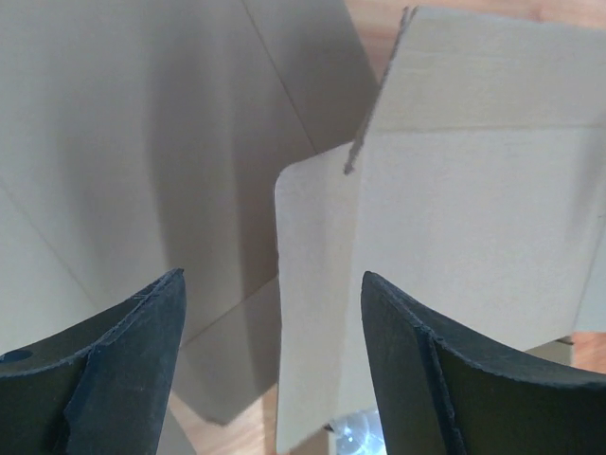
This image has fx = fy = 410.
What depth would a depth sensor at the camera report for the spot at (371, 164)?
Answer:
21.1 cm
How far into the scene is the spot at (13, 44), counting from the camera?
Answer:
20.7 cm
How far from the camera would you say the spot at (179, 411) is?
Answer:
27.4 cm
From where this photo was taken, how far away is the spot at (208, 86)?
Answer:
25.9 cm
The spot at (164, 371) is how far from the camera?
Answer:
11.7 cm
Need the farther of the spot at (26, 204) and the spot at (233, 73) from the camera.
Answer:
the spot at (233, 73)
